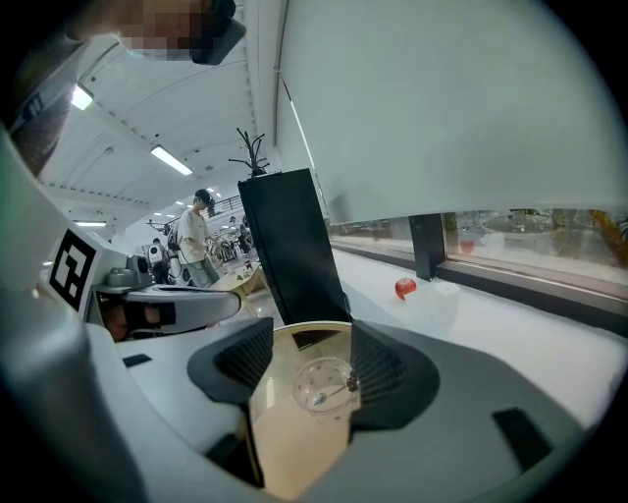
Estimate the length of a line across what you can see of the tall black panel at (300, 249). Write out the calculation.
Real size ≈ 39.7 cm
Edges: (260, 261), (329, 241)
Apparent size = √((329 − 260)² + (261 − 241)²) = 72 px
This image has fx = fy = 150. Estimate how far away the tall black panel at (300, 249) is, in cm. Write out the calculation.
Depth = focal length × real size / apparent size = 150 × 39.7 / 72 = 82.7 cm
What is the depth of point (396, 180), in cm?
49.0
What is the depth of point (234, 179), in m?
3.747
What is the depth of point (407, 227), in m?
0.882
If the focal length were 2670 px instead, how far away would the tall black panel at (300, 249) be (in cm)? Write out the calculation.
Depth = focal length × real size / apparent size = 2670 × 39.7 / 72 = 1472.2 cm
